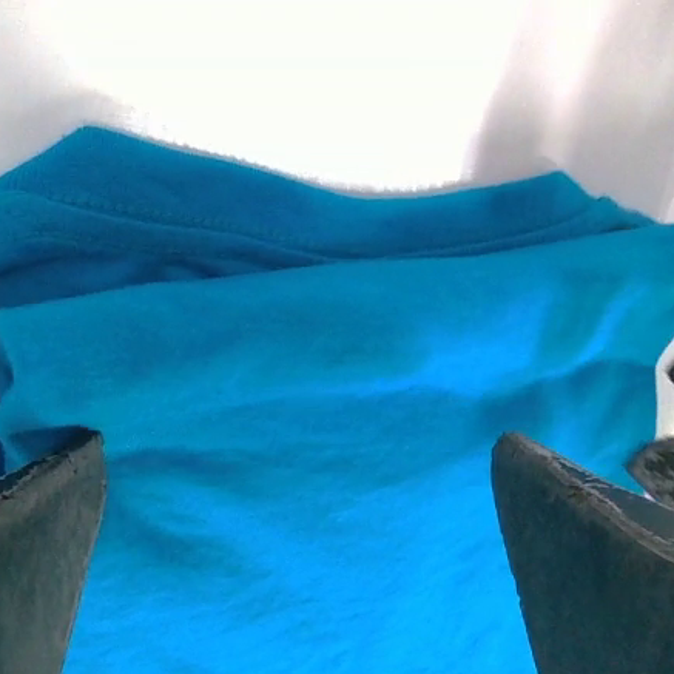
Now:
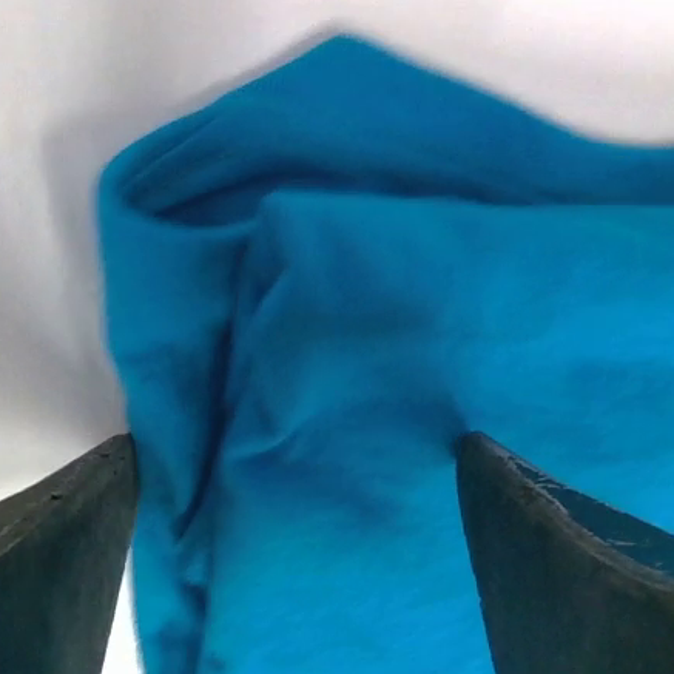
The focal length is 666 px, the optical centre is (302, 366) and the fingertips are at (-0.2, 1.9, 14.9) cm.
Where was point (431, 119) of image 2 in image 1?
[188, 193]
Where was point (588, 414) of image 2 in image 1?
[362, 442]
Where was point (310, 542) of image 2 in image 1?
[106, 582]
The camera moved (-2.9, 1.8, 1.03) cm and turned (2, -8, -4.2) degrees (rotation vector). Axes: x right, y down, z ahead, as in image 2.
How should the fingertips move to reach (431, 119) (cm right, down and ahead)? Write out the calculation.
Same point in image 1: (188, 193)
Lens distortion: small
With the camera's turn undone = (188, 193) rotated by (-2, 8, 4.2) degrees = (294, 215)
Shift in x = 294 − 431 = -137 px
Pixels from centre = 294 − 302 = -8 px
Depth = (focal length × move right − pixels from centre × move ahead) / shift = (666 × (-2.9) − (-8) × 1.03) / (-137) = (-1931.4 − (-8.24)) / (-137) = -1923.16 / (-137) = 14.0 cm
Right of the camera = (x − centre x) × depth / focal length = (431 − 302) × 14.0 / 666 = 2.7 cm
Down from the camera = (y − centre y) × depth / focal length = (119 − 366) × 14.0 / 666 = -5.2 cm
From the fingertips = (right, down, depth) − fingertips = (2.7, -5.2, 14.0) − (-0.2, 1.9, 14.9) = (2.9, -7.1, -0.9) cm
Is that point where the fingertips would close? no
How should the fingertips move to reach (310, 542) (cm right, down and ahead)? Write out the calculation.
Same point in image 1: (106, 582)
Lens distortion: small
With the camera's turn undone = (106, 582) rotated by (-2, 8, 4.2) degrees = (186, 589)
Shift in x = 186 − 310 = -124 px
Pixels from centre = 186 − 302 = -116 px
Depth = (focal length × move right − pixels from centre × move ahead) / shift = (666 × (-2.9) − (-116) × 1.03) / (-124) = (-1931.4 − (-119.48)) / (-124) = -1811.92 / (-124) = 14.6 cm
Right of the camera = (x − centre x) × depth / focal length = (310 − 302) × 14.6 / 666 = 0.2 cm
Down from the camera = (y − centre y) × depth / focal length = (542 − 366) × 14.6 / 666 = 3.9 cm
From the fingertips = (right, down, depth) − fingertips = (0.2, 3.9, 14.6) − (-0.2, 1.9, 14.9) = (0.4, 2.0, -0.3) cm
Is that point where the fingertips would close? maybe
